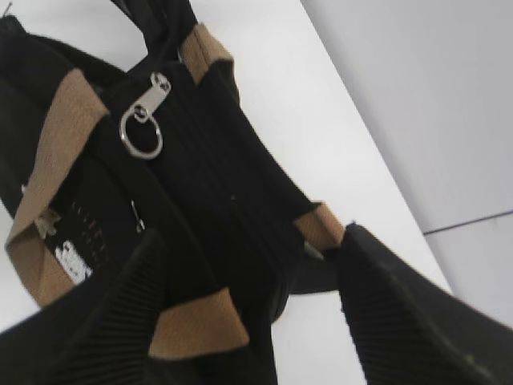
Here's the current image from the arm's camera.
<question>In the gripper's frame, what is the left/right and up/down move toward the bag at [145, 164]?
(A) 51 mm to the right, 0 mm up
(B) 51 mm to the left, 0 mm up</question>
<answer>(B)</answer>
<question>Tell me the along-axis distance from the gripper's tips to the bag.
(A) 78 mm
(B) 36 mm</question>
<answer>(A)</answer>
